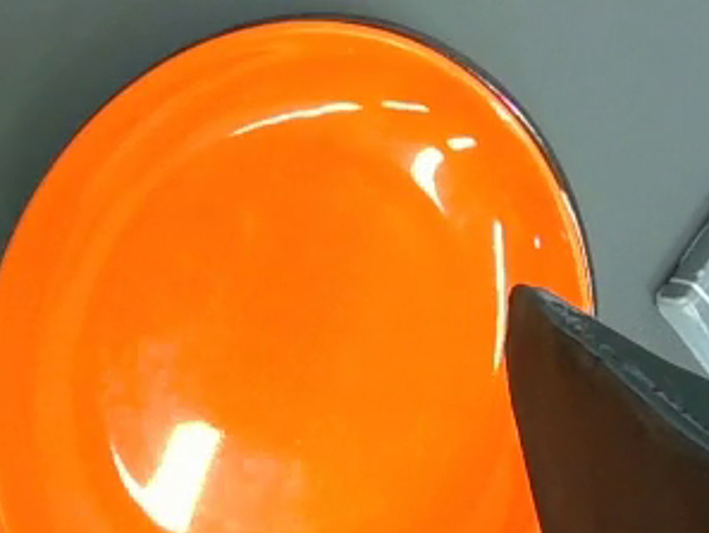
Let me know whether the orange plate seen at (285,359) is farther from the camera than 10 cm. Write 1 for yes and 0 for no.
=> 1
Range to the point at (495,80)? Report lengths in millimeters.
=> 259 mm
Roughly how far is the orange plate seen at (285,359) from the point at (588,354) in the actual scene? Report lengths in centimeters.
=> 11.6 cm
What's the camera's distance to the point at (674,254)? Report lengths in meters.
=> 0.298 m
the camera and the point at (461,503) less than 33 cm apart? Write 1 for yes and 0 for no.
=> 1
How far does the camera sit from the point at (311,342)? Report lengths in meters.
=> 0.227 m
